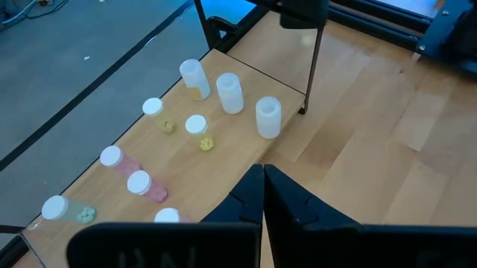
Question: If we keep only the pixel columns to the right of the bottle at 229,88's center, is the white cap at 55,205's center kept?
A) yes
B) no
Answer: B

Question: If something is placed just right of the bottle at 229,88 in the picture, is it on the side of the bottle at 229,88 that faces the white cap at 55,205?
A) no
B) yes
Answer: A

